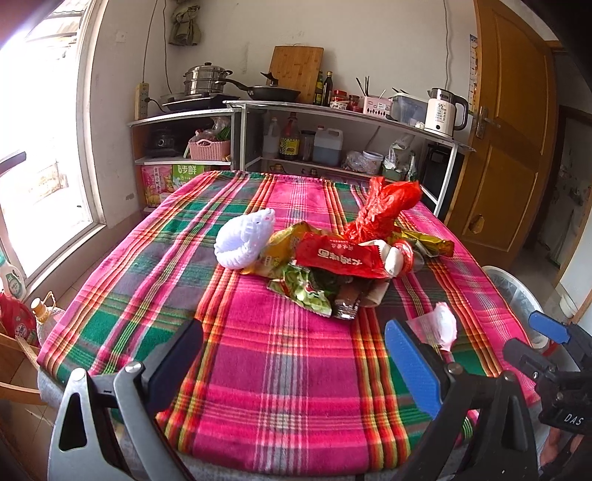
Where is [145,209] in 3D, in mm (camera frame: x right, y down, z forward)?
(-983, -300, 1275)

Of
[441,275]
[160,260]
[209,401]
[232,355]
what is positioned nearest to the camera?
[209,401]

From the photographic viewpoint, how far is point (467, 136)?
2.760 ft

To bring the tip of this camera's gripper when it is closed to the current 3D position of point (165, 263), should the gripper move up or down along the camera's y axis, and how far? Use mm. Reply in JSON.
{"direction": "up", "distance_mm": 23}

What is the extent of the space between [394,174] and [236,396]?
132.6cm

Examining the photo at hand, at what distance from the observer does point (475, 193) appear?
36.31 inches

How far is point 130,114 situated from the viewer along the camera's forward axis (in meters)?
0.86

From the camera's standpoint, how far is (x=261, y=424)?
0.12 meters

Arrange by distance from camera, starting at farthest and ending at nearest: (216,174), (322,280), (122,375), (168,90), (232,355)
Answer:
(168,90) → (216,174) → (322,280) → (232,355) → (122,375)

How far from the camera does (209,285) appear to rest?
22.5cm

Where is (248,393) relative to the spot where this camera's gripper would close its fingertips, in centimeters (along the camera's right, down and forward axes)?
(-3.1, 6.4, 0.8)

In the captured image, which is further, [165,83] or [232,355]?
[165,83]

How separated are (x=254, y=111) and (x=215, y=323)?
1.15 metres

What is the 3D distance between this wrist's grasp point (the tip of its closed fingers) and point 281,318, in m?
0.07

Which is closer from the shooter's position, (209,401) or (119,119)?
(209,401)

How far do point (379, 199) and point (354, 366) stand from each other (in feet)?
0.61

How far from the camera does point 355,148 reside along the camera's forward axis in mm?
1277

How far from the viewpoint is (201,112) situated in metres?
0.86

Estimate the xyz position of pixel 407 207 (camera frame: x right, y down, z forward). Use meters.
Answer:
(0.136, -0.056, 0.241)

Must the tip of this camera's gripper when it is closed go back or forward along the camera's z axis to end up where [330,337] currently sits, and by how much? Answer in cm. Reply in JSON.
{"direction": "forward", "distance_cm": 5.7}

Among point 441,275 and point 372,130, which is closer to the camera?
point 441,275

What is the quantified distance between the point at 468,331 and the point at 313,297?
18.9 cm

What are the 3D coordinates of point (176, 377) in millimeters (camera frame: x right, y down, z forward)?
(-48, 51, 75)

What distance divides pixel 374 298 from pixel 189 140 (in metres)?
1.18

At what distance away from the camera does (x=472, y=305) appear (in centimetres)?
22.4

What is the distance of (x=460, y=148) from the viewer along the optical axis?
2.829 feet

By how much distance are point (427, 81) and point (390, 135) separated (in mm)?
499
